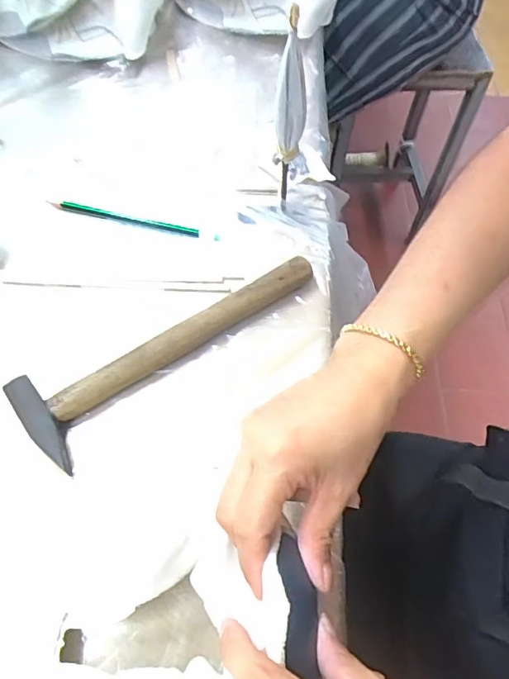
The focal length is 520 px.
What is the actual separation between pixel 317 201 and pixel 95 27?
35.3 centimetres

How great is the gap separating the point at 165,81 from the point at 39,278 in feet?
1.050

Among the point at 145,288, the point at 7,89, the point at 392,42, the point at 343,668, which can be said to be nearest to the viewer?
the point at 343,668

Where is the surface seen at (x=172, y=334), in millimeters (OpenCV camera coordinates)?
(-62, -3, 393)

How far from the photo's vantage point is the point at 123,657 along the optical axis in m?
0.296

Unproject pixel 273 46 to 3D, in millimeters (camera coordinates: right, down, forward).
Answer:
(24, -355, 629)

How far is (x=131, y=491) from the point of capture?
350 millimetres

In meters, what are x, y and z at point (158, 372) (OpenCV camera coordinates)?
(-0.074, 0.025, 0.398)

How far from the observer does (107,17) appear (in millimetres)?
594

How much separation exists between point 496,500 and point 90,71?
24.08 inches

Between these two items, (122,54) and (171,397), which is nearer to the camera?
(171,397)

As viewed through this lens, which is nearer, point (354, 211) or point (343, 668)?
point (343, 668)

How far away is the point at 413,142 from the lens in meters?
1.532

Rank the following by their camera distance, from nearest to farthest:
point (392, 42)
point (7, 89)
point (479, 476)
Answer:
point (479, 476), point (7, 89), point (392, 42)

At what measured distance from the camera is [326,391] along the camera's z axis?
0.954 feet

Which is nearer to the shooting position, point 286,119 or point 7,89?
point 286,119

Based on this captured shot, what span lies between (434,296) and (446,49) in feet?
2.785

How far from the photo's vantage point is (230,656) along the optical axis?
0.219 m

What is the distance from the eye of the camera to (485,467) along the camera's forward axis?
397mm

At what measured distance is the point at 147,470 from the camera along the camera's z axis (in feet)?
1.177

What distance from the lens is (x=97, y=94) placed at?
598mm

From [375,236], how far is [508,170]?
1.222 m

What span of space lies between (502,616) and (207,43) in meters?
0.666
